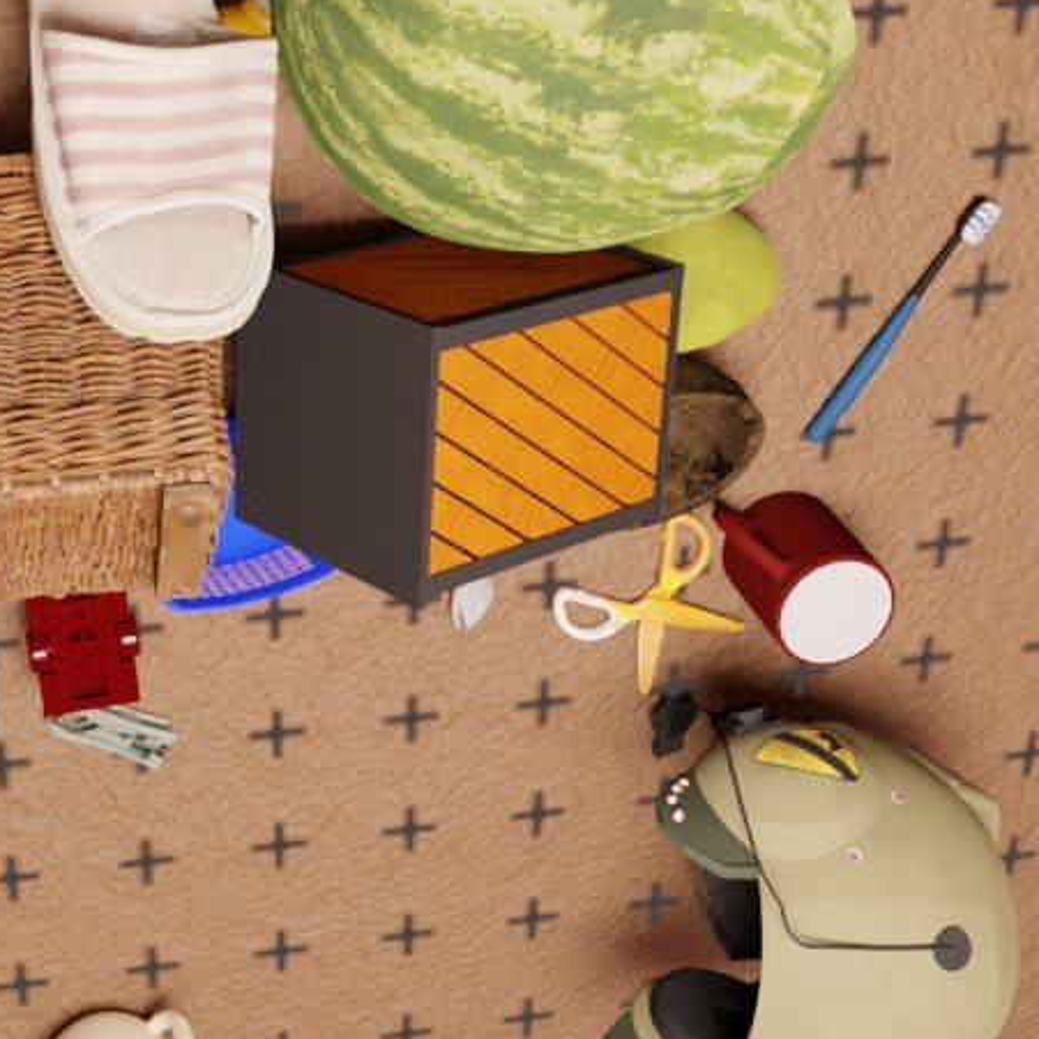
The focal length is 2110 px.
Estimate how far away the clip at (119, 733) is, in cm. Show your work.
Edge pixels: (49, 717), (165, 760)
Actual size parallel to the image plane ≈ 7.3 cm
Size in pixels = sqrt((165 - 49)^2 + (760 - 717)^2) = 124 px
Distance = focal length * actual size / size in pixels = 2110 * 7.3 / 124 = 124.2 cm
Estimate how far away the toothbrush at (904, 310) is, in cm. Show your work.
Edge pixels: (992, 198), (814, 443)
Actual size parallel to the image plane ≈ 17.3 cm
Size in pixels = sqrt((992 - 814)^2 + (443 - 198)^2) = 303 px
Distance = focal length * actual size / size in pixels = 2110 * 17.3 / 303 = 120.5 cm
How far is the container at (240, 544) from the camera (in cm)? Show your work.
Edge pixels: (228, 495), (334, 572)
Actual size parallel to the image plane ≈ 7.2 cm
Size in pixels = sqrt((334 - 228)^2 + (572 - 495)^2) = 131 px
Distance = focal length * actual size / size in pixels = 2110 * 7.2 / 131 = 116.0 cm
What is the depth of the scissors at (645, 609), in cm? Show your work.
Edge pixels: (558, 628), (710, 532)
Actual size parallel to the image plane ≈ 10.8 cm
Size in pixels = sqrt((710 - 558)^2 + (628 - 532)^2) = 180 px
Distance = focal length * actual size / size in pixels = 2110 * 10.8 / 180 = 126.6 cm
